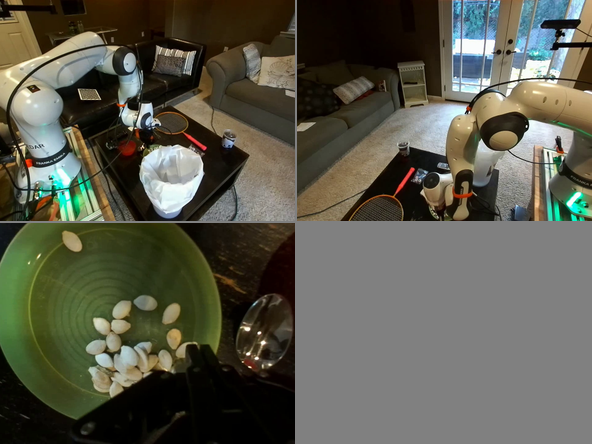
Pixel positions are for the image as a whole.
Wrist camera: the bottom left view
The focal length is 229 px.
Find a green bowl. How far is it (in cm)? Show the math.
Pixel: (13, 313)
Edge pixels: (0, 345), (199, 249)
Apparent span = √((199 − 0)² + (345 − 249)²) = 221 px
Real span ≈ 18.6 cm
Distance = focal length × real span / apparent span = 229 × 18.6 / 221 = 19.3 cm
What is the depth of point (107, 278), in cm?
19.2
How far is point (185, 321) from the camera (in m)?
0.196
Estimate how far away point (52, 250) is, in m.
0.186
